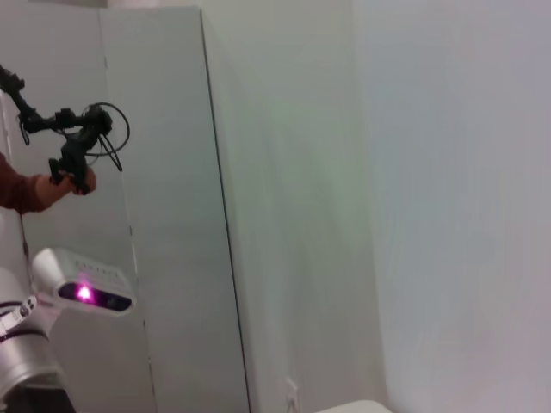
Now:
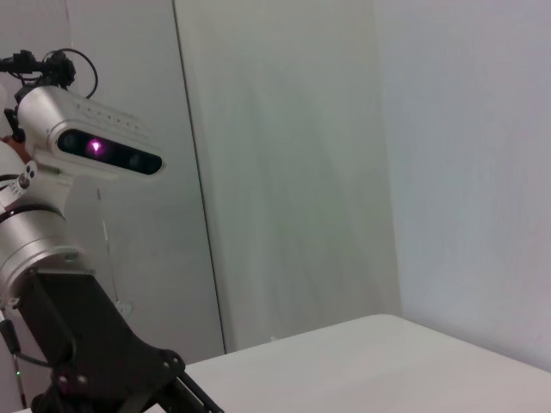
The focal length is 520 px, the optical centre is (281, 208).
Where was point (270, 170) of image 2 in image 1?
[287, 219]
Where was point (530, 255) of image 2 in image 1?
[485, 374]
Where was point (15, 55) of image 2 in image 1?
[56, 114]
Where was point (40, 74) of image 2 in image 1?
[81, 127]
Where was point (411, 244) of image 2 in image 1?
[393, 337]
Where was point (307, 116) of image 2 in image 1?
[320, 177]
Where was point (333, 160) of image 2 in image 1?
[342, 222]
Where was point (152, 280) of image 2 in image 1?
[178, 308]
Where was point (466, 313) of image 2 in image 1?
[436, 410]
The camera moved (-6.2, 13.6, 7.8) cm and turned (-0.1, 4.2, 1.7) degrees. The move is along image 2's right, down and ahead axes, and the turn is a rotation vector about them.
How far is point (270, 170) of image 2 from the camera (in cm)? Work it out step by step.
In image 1: (287, 219)
Lens distortion: small
Corrected for the turn = (287, 219) rotated by (0.1, -4.2, -1.7) degrees = (249, 218)
Disparity in y = 218 - 170 = 48 px
Pixels from centre = 218 - 208 = 10 px
Depth = (focal length * move down - pixels from centre * move ahead) / disparity = (520 * 13.6 - 10 * 7.8) / 48 = (7072 - 78) / 48 = 6994 / 48 = 145.7 cm
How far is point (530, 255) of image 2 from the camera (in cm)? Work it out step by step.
In image 1: (485, 374)
Lens distortion: small
Corrected for the turn = (485, 374) rotated by (0.1, -4.2, -1.7) degrees = (447, 363)
Disparity in y = 363 - 255 = 108 px
Pixels from centre = 363 - 208 = 155 px
Depth = (focal length * move down - pixels from centre * move ahead) / disparity = (520 * 13.6 - 155 * 7.8) / 108 = (7072 - 1209) / 108 = 5863 / 108 = 54.3 cm
